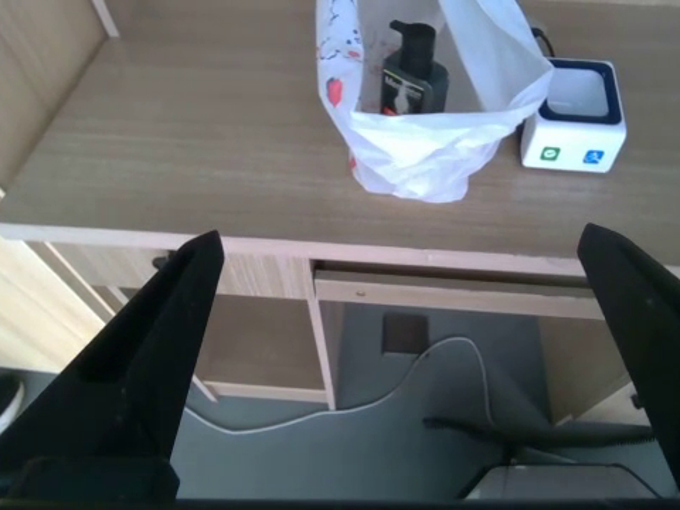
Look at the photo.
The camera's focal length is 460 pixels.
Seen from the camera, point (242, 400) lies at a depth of 1.043 metres.
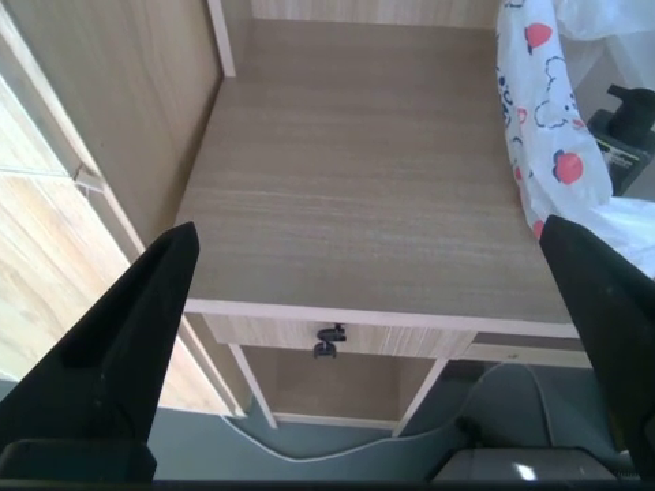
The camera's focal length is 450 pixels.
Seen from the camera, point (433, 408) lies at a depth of 1.008 metres.
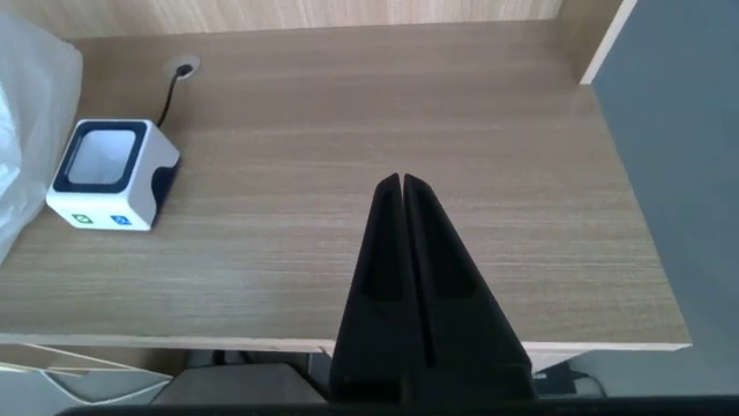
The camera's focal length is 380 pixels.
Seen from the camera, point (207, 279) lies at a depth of 0.380 metres.
